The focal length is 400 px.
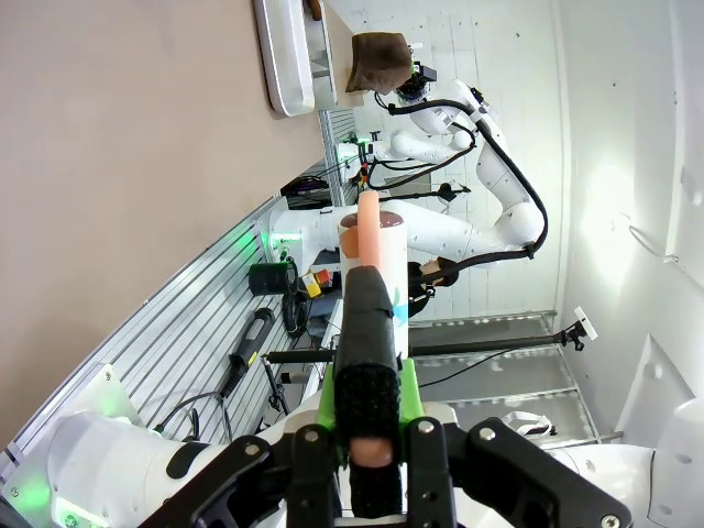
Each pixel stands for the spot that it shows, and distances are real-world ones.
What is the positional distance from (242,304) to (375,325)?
2.632 feet

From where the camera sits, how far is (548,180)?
3763 mm

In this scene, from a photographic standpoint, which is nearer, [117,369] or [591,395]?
[117,369]

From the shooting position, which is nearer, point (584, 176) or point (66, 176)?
point (66, 176)

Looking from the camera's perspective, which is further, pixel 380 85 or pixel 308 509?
pixel 380 85

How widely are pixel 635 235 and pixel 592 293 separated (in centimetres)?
96.9

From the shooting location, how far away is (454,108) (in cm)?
100.5

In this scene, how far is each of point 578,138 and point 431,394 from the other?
2.89 m

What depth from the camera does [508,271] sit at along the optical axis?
4310 mm

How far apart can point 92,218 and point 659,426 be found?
10.350ft

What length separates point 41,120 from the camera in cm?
21.8

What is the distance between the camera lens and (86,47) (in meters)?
0.25

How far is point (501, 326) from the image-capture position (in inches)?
176.85

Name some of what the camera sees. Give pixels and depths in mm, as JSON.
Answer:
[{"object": "table", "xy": [133, 165], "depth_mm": 343}, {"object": "pink rod", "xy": [371, 226], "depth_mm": 197}, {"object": "cloth", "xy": [380, 61], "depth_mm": 760}]

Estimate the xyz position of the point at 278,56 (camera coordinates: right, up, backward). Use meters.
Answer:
(-0.182, 0.511, -0.778)

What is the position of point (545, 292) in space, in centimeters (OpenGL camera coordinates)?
(217.6, -8.6, -433.0)

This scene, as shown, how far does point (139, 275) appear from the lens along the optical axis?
1.157 ft

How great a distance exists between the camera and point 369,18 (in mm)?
3418
